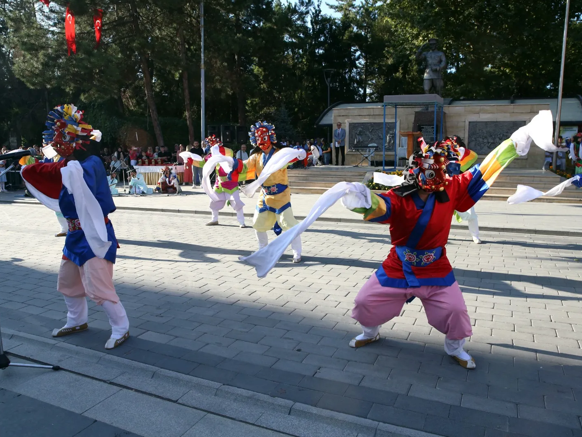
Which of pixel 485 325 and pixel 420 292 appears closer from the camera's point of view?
pixel 420 292

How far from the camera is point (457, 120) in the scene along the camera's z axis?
22.1m

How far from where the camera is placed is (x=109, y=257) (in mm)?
4563

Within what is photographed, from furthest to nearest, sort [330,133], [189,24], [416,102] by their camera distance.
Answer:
[330,133]
[189,24]
[416,102]

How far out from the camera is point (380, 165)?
2341 cm

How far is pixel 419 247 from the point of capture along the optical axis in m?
3.99

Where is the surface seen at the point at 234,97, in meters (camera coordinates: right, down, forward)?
(-4.54, -9.68, 38.31)

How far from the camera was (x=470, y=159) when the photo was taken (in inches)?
328

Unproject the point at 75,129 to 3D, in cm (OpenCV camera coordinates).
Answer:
(-201, -83, 450)

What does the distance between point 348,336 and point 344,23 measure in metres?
41.9

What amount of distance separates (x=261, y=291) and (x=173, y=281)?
1444mm

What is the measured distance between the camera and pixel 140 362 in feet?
14.1

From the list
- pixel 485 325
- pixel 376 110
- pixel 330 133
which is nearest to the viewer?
pixel 485 325

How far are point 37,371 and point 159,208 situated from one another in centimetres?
1071

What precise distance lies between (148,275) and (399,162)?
17.2 metres

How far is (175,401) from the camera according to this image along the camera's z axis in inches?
146

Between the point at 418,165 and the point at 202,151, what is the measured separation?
18.9 m

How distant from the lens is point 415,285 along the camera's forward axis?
3.98 meters

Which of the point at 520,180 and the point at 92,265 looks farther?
the point at 520,180

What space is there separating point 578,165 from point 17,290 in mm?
19390

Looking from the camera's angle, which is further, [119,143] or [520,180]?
[119,143]

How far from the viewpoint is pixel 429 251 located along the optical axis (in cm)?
401

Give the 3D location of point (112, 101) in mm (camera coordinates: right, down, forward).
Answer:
(-12904, -8467, 34798)
